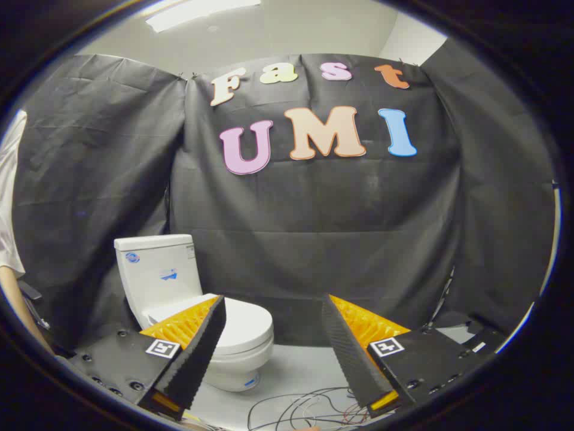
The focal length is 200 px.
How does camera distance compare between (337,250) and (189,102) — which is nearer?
(337,250)

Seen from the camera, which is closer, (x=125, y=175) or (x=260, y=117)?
(x=125, y=175)

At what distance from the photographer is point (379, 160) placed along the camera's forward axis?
769mm

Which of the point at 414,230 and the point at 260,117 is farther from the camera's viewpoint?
the point at 260,117

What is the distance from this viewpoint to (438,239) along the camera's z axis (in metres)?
0.710

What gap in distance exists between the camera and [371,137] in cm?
77.1

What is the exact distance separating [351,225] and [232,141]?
735 mm

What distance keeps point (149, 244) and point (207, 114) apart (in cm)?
88.8

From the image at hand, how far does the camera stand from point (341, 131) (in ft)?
2.574

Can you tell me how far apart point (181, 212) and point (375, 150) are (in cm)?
102.5

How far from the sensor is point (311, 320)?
0.829 m

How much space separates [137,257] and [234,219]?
19.62 inches

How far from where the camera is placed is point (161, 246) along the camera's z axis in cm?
61.8

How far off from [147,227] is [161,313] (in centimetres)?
54.4

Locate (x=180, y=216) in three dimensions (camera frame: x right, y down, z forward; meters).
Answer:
(-0.569, 0.001, 0.945)

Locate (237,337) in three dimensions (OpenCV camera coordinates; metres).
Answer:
(-0.126, 0.360, 0.401)

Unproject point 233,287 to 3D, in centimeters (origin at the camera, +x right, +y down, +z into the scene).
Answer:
(-27.0, 41.5, 90.7)

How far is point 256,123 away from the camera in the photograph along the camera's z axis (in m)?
0.864

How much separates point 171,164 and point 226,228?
553mm

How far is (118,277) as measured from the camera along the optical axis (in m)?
0.601

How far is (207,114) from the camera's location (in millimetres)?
945
